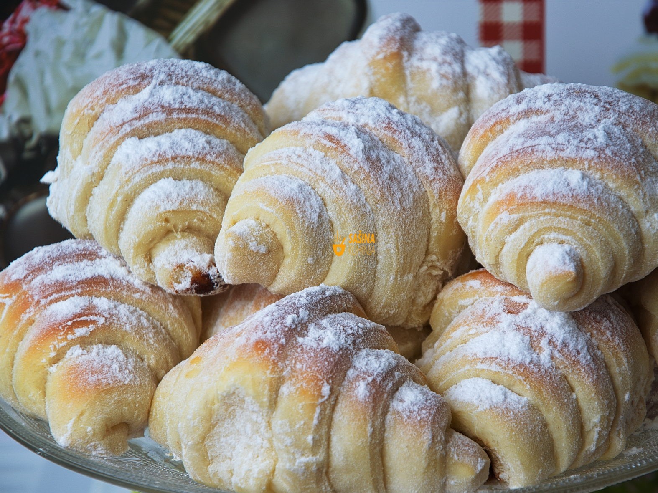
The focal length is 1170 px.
How far into the scene is the baked pastry at x=311, y=409, counting from the camera in inches? 13.8
